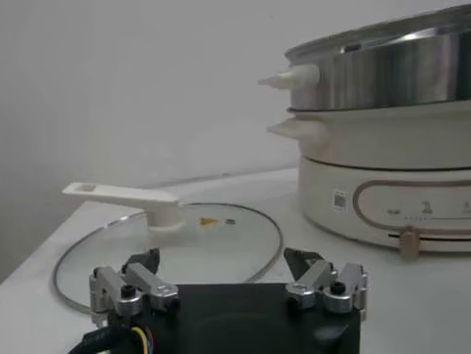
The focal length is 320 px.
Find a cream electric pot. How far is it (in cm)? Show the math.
Pixel: (406, 198)
Edge pixels: (384, 22), (397, 247)
Size in the image = √((397 − 384)² + (247 − 22)²) = 225 px
Real size ≈ 20.4 cm
Distance from the camera = focal length × real size / size in the image = 320 × 20.4 / 225 = 29.0 cm
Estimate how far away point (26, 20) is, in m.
0.627
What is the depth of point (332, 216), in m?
0.356
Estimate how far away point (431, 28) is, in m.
0.249
